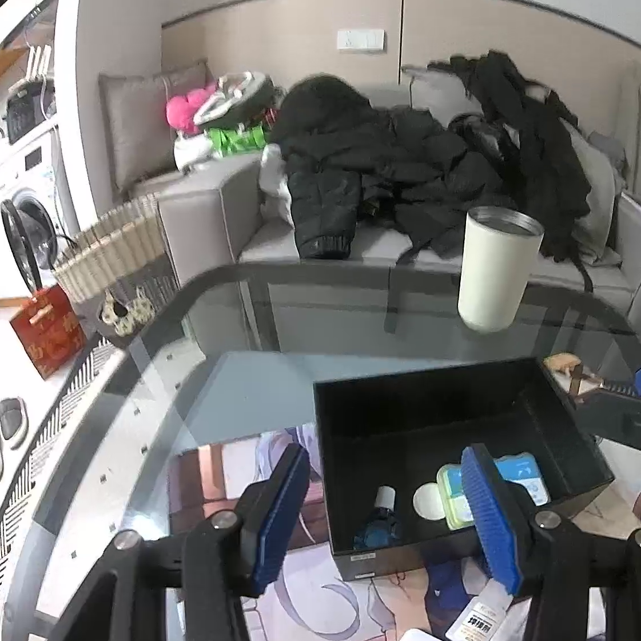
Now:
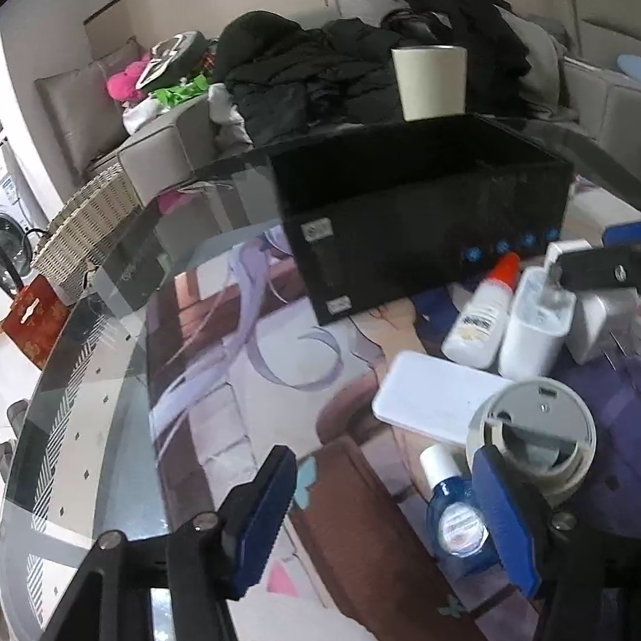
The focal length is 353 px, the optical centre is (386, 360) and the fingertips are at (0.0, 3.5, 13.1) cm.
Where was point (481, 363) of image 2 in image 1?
out of view
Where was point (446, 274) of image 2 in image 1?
[462, 550]
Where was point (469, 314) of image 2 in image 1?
[476, 615]
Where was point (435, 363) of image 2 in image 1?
out of view
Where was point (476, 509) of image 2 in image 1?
out of view
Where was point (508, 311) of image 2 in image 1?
[501, 621]
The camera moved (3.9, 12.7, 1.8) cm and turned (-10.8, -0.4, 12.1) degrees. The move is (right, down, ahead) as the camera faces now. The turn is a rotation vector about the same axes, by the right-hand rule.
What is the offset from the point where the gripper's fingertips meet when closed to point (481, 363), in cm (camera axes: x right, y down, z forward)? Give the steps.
Match in image 1: out of view, so can't triangulate
Depth ≈ 16.6 cm
Right of the camera = (x - centre x) * depth / focal length = (481 - 386) * 16.6 / 353 = 4.5 cm
Down from the camera = (y - centre y) * depth / focal length = (363 - 360) * 16.6 / 353 = 0.1 cm
From the fingertips = (right, down, depth) - fingertips = (4.5, 0.1, 16.6) - (0.0, 3.5, 13.1) = (4.5, -3.4, 3.5) cm
Would the fingertips close on that exact spot? no
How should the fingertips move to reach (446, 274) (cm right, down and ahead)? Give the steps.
Match in image 1: (462, 550)
Lens distortion: too large to triangulate
Depth ≈ 20.5 cm
Right of the camera ≈ 3.6 cm
Down from the camera ≈ -5.2 cm
From the fingertips = (right, down, depth) - fingertips = (3.6, -5.2, 20.5) - (0.0, 3.5, 13.1) = (3.6, -8.7, 7.4) cm
Would the fingertips close on that exact spot? no
